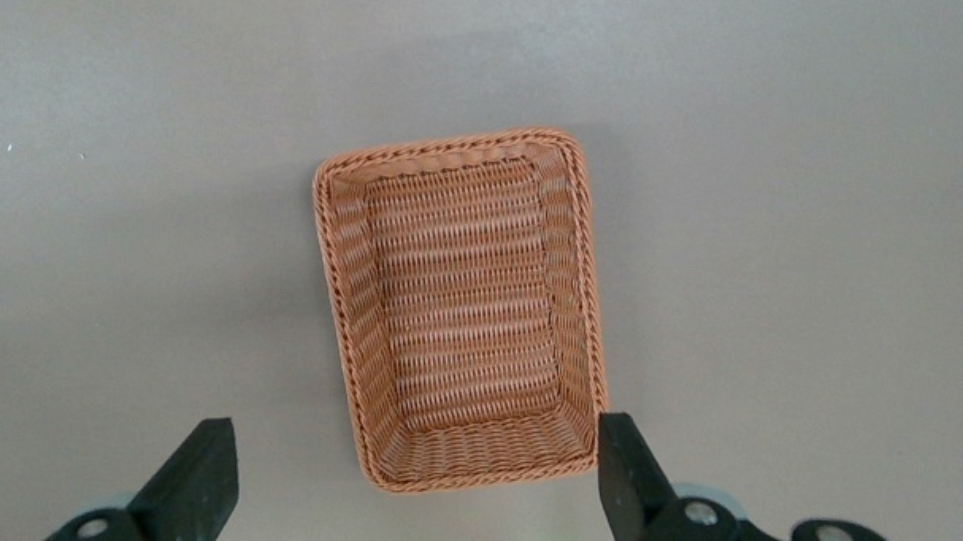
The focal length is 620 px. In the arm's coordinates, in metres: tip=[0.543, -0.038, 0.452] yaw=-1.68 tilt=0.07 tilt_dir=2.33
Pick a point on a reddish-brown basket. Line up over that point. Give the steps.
Reddish-brown basket: at (457, 240)
Where the gripper would land: (464, 186)
Offset right in the image ≈ -0.006 m
Offset up in the image ≈ -0.054 m
Image right, in the arm's axes = (cos(yaw), sin(yaw)) = (cos(-1.68), sin(-1.68)) = (-0.109, -0.994)
Image up, in the arm's axes = (-sin(yaw), cos(yaw)) = (0.994, -0.109)
Move = offset right × image right + offset up × image up = -0.006 × (-0.109, -0.994) + (-0.054) × (0.994, -0.109) = (-0.053, 0.012) m
Goal = tip + move = (0.543, -0.038) + (-0.053, 0.012) = (0.490, -0.026) m
Distance to move = √((-0.053)² + 0.012²) = 0.054 m
Lined up before moving (within 0.02 m)? 0.054 ≥ 0.02, so no
